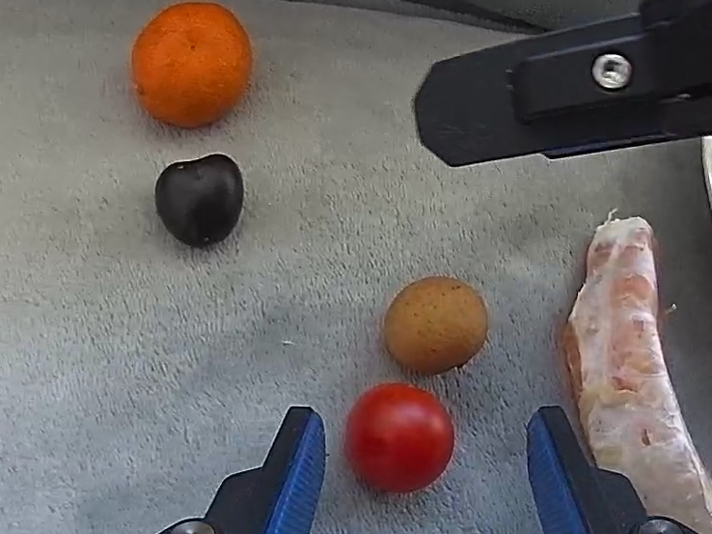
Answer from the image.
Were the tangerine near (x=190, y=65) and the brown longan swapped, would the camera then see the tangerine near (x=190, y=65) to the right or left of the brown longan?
Right

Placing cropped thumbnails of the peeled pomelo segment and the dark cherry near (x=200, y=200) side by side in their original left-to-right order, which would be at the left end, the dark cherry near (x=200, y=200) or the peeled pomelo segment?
The dark cherry

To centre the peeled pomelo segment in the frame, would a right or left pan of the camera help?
Right

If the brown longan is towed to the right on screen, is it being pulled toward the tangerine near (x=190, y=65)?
No

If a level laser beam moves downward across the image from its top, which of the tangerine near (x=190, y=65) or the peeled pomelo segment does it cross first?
The tangerine

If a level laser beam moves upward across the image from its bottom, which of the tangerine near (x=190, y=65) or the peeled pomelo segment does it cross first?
The peeled pomelo segment

